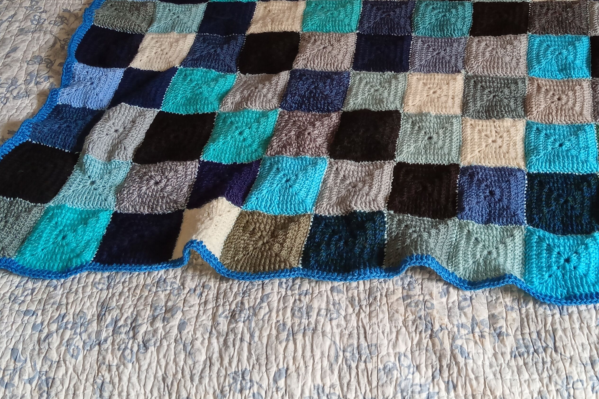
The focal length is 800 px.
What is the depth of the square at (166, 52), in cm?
136.9
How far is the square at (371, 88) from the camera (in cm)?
130.1
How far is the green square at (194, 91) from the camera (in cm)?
129.3
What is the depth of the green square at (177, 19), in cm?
143.0
